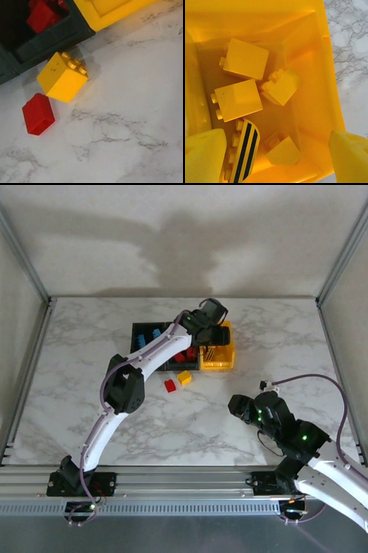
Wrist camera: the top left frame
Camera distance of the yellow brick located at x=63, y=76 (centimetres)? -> 30.0 centimetres
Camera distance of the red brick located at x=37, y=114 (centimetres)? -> 33.2 centimetres
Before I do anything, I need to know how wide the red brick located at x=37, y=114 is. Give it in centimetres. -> 3.6 centimetres
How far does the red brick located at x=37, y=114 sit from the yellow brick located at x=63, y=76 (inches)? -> 2.4 inches
